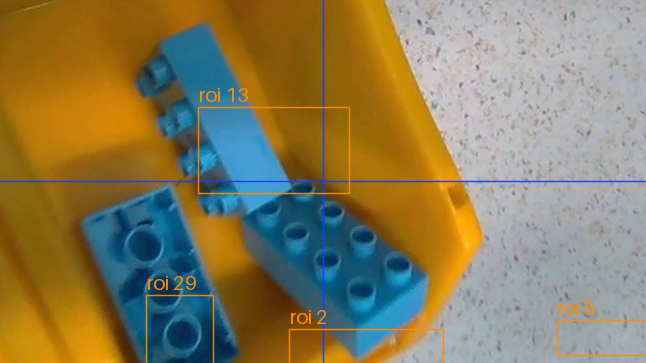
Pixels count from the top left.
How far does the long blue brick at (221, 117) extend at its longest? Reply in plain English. Looks like 2.4 inches.
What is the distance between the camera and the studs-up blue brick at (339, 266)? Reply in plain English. Roughly 7.2 inches.
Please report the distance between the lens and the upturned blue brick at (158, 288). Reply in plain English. I'd estimate 7.4 inches.
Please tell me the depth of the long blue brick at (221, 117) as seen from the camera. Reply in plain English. Its depth is about 7.4 inches.
